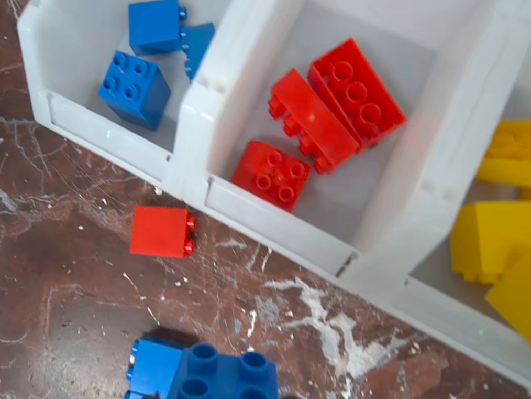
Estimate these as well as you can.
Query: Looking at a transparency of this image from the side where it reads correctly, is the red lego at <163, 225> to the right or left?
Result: left
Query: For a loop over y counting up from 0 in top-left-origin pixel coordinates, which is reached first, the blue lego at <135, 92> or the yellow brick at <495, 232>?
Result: the blue lego
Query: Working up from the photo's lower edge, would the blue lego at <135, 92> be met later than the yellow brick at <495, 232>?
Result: yes
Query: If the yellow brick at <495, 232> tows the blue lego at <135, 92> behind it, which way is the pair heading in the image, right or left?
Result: right
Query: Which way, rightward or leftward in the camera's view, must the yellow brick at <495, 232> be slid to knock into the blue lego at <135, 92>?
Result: leftward
